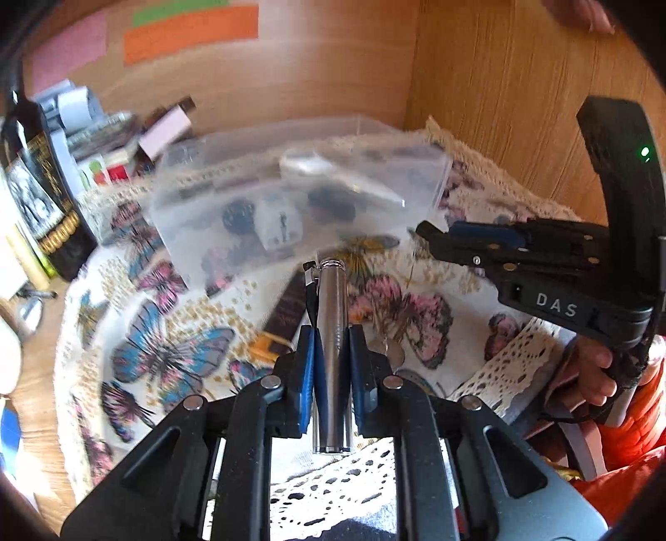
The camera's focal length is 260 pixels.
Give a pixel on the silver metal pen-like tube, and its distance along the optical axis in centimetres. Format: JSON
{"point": [331, 316], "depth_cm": 11.7}

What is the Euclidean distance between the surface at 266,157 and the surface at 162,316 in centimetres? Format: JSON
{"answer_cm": 25.9}

